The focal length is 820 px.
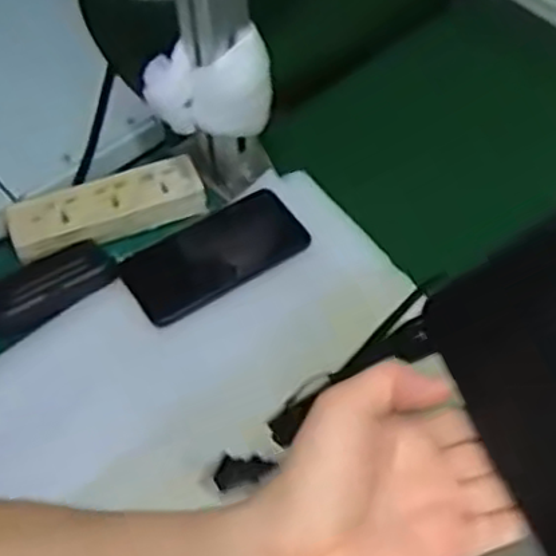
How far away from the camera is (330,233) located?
720 mm

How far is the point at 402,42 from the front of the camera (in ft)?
3.081

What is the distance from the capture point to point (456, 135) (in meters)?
0.976

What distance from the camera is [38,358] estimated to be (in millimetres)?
678

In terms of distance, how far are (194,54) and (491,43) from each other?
1.358 ft

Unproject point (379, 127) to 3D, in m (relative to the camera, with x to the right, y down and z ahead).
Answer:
(0.125, -0.184, 0.998)

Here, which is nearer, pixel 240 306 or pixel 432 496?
pixel 432 496

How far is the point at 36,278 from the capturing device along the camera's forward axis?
0.708 meters

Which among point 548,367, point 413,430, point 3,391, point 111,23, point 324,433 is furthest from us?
point 111,23

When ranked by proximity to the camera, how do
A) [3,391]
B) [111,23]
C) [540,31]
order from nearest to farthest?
[3,391] → [540,31] → [111,23]

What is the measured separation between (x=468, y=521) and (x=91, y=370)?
0.392 meters

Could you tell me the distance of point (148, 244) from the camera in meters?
0.749

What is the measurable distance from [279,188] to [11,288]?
247 mm

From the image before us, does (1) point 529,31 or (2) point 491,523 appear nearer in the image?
(2) point 491,523

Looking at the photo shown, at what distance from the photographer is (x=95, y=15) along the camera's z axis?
1033mm

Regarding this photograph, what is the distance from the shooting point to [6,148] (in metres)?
1.087

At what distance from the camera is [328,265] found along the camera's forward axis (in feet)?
2.327

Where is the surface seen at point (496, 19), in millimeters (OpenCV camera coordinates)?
(249, -295, 916)

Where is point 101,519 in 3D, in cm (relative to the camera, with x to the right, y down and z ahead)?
(-8.5, 11.6, 40.0)

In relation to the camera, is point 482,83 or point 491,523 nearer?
point 491,523

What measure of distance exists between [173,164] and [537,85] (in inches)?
17.70

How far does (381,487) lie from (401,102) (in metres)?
0.682

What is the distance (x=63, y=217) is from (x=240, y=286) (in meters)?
0.170
